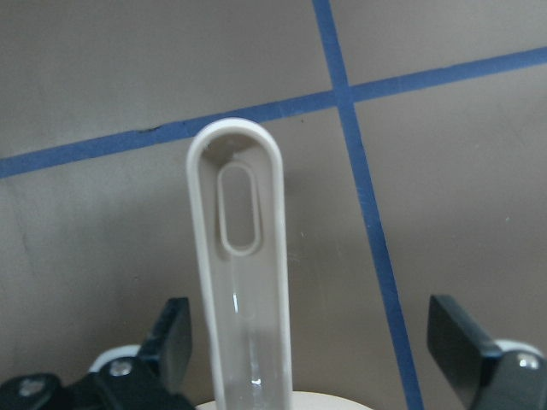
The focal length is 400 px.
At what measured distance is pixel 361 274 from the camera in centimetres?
23.1

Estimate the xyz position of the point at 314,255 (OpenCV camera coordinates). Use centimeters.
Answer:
(2.0, 3.0, 22.9)

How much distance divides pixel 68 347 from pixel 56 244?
0.184ft

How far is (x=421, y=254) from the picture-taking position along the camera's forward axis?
0.235 metres

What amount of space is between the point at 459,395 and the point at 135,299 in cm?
16.6

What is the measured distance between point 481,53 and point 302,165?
128 millimetres

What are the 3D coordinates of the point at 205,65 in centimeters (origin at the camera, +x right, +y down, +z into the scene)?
(-4.2, -7.7, 22.3)

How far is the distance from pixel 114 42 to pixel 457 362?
221 millimetres

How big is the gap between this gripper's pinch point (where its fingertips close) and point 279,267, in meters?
0.068

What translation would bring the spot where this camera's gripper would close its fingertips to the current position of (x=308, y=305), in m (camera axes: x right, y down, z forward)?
(0.005, 0.019, 0.069)

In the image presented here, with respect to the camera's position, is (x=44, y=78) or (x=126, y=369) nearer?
(x=126, y=369)

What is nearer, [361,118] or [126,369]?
[126,369]

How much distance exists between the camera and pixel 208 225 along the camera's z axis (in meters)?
0.223

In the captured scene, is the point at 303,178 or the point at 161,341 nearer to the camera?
the point at 161,341

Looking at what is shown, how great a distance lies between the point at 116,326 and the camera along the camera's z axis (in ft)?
0.716

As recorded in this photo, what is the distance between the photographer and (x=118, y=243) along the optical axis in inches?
8.59

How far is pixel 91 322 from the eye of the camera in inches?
8.54

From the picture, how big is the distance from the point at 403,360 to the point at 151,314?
147 mm

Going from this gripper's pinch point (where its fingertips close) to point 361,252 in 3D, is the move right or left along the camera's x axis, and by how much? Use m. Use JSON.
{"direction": "right", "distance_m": 0.035}

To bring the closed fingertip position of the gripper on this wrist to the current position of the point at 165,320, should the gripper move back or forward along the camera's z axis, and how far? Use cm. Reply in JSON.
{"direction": "back", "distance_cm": 3.6}

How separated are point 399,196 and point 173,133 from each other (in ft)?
0.439

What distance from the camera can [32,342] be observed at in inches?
8.42

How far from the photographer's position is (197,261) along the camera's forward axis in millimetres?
222

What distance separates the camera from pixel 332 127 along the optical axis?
9.04 inches

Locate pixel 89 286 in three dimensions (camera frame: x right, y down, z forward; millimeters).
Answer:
(-104, 45, 217)
